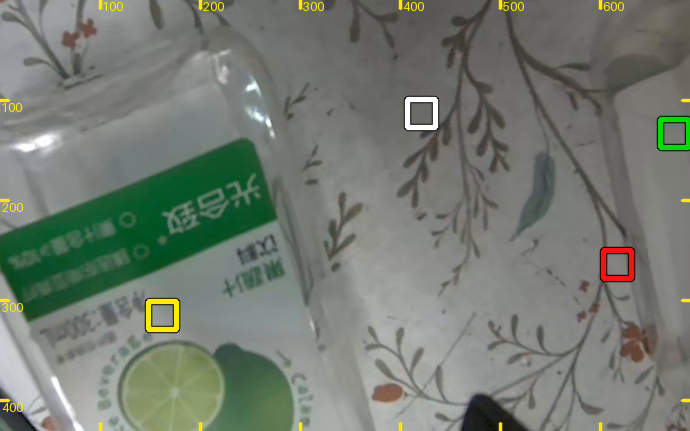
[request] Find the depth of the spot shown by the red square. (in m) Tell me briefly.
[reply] 0.193 metres or so.
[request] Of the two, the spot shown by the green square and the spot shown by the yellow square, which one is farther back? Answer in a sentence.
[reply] The spot shown by the green square is further away.
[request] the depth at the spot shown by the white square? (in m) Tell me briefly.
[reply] 0.147 metres, roughly.
